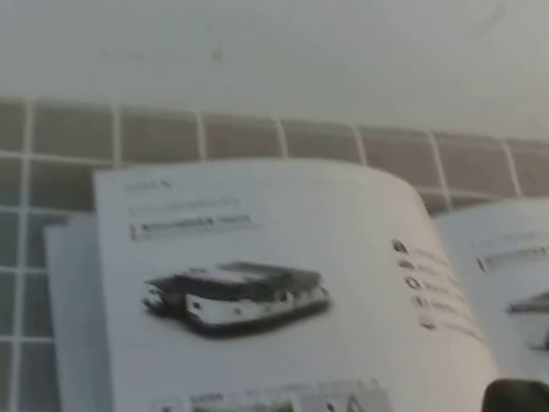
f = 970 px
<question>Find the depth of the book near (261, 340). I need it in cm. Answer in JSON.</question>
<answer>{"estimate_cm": 43.8}</answer>
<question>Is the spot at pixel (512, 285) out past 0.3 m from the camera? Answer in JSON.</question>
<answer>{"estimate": true}</answer>
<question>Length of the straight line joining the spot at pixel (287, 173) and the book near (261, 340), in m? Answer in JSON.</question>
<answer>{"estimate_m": 0.114}</answer>
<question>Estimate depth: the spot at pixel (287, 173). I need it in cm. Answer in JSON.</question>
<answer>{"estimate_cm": 52.1}</answer>
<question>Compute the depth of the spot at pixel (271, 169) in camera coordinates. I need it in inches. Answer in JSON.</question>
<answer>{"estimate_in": 20.5}</answer>
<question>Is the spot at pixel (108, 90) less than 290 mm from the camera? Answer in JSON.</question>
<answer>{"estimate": false}</answer>
